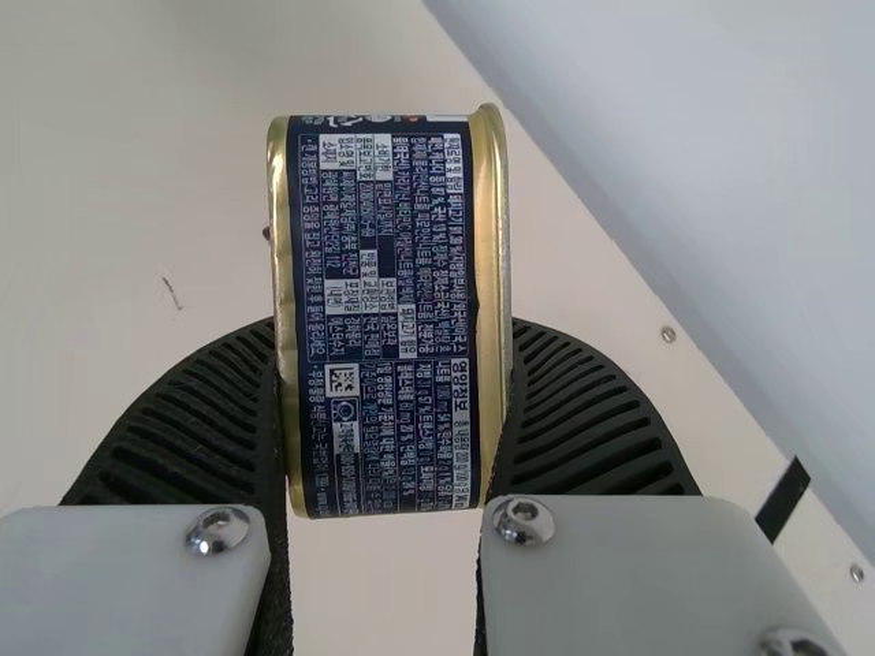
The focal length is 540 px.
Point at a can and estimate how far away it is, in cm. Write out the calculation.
Location: (390, 238)
Edges: (384, 115), (405, 512)
Apparent span = √((405 - 384)² + (512 - 115)²) = 398 px
Physical span ≈ 7.7 cm
Depth = focal length × physical span / apparent span = 540 × 7.7 / 398 = 10.4 cm
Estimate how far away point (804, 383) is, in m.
0.476
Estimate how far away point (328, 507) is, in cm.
10.5
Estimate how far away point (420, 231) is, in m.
0.101
